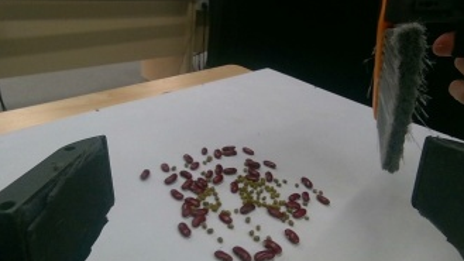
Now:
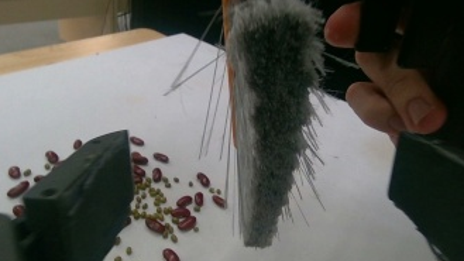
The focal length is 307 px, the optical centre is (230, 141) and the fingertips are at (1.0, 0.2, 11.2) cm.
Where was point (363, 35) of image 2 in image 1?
[456, 48]
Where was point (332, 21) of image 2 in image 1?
[437, 42]
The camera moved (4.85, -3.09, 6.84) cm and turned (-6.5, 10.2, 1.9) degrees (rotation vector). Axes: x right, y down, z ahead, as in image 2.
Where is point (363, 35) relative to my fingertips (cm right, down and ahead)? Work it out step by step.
Match in image 1: (456, 48)
Lens distortion: too large to triangulate
Depth: about 13.8 cm
Right of the camera = (x - centre x) * depth / focal length = (363 - 230) * 13.8 / 307 = 6.0 cm
Down from the camera = (y - centre y) * depth / focal length = (35 - 141) * 13.8 / 307 = -4.8 cm
From the fingertips = (right, down, depth) - fingertips = (6.0, -4.8, 13.8) - (1.0, 0.2, 11.2) = (5.0, -5.0, 2.6) cm
If I closed now, would that point be between the fingertips? no
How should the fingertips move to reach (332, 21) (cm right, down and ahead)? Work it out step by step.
Match in image 1: (437, 42)
Lens distortion: small, but the shift is too small to rely on once the turn is undone
Depth: about 14.3 cm
Right of the camera = (x - centre x) * depth / focal length = (332 - 230) * 14.3 / 307 = 4.8 cm
Down from the camera = (y - centre y) * depth / focal length = (21 - 141) * 14.3 / 307 = -5.6 cm
From the fingertips = (right, down, depth) - fingertips = (4.8, -5.6, 14.3) - (1.0, 0.2, 11.2) = (3.8, -5.8, 3.1) cm
If I closed now, would that point be between the fingertips? no
